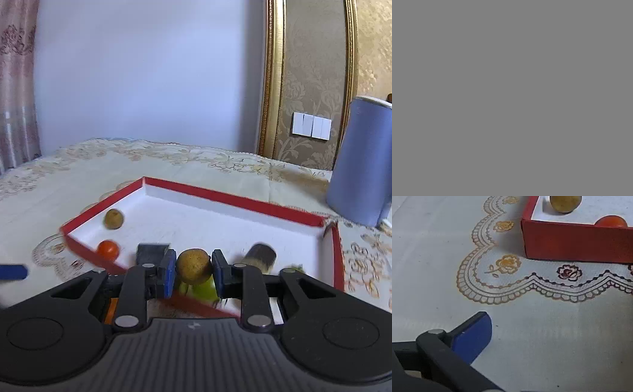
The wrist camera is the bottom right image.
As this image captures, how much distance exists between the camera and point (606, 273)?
0.596ft

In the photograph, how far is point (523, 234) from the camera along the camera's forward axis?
18.8 centimetres

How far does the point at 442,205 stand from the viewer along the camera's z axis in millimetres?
291

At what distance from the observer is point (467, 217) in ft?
0.86

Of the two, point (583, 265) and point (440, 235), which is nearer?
point (583, 265)

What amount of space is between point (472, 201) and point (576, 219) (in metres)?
0.12

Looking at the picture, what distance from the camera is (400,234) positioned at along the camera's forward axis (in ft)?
0.85

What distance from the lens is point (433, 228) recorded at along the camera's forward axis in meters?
0.26

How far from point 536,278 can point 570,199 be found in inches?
3.44

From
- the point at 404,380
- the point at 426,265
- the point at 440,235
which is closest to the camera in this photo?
the point at 404,380

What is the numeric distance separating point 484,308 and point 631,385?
0.322 ft

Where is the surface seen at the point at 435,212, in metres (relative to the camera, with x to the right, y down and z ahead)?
(-0.086, -0.083, 0.281)

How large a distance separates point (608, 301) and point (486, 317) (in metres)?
0.08

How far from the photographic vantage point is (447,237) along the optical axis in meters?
0.24

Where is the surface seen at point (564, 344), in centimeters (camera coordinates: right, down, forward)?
(2.7, 2.8, 14.8)

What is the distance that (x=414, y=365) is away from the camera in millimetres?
100

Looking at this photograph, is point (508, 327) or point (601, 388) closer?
point (601, 388)

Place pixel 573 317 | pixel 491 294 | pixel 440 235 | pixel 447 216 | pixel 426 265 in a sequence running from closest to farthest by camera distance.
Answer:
pixel 573 317 → pixel 491 294 → pixel 426 265 → pixel 440 235 → pixel 447 216

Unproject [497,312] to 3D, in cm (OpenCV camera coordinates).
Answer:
(-1.0, 1.1, 17.2)

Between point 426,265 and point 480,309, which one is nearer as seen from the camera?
point 480,309

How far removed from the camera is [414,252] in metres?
0.23

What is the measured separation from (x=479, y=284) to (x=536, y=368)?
0.247 feet

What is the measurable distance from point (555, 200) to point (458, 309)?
0.13m
